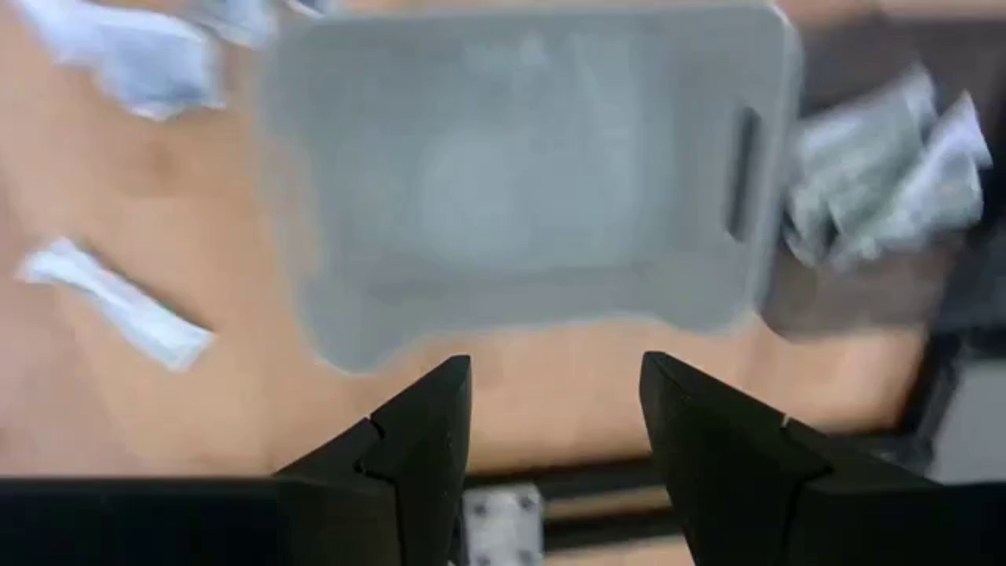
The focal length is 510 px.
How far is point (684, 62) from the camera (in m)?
0.256
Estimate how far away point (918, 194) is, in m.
0.276
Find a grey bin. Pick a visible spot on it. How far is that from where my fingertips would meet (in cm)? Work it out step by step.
Where the fingertips would meet: pixel (553, 374), depth ~ 10.9 cm
Grey bin: pixel (525, 159), depth ~ 26.7 cm
Forward = object depth - fingertip depth = 26.7 - 10.9 = 15.8 cm
Right of the fingertips ~ 0.1 cm
Down from the fingertips ~ -8.6 cm
Straight-line distance = sqrt(forward**2 + right**2 + down**2) = sqrt(15.8**2 + 0.1**2 + (-8.6)**2) = 18.0 cm
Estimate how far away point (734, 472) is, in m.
0.070
